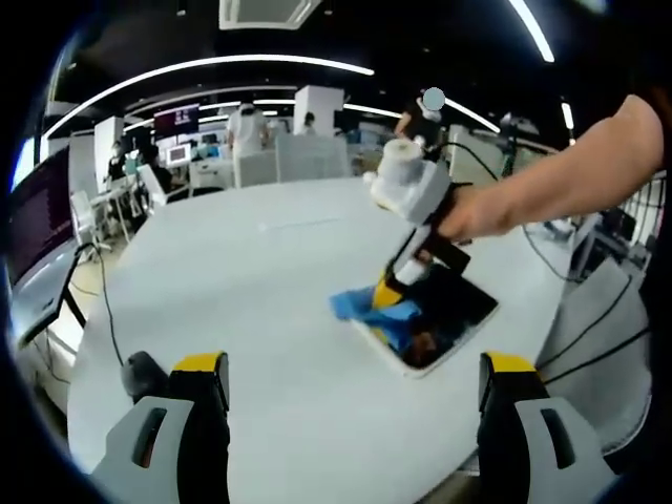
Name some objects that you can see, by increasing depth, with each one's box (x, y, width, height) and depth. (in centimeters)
1. white tray: [351, 304, 148, 75]; 25.3 cm
2. white chair: [276, 135, 77, 48]; 113.4 cm
3. white chair: [448, 125, 56, 60]; 117.1 cm
4. white chair: [233, 150, 45, 39]; 163.6 cm
5. black computer monitor: [334, 110, 26, 23]; 392.4 cm

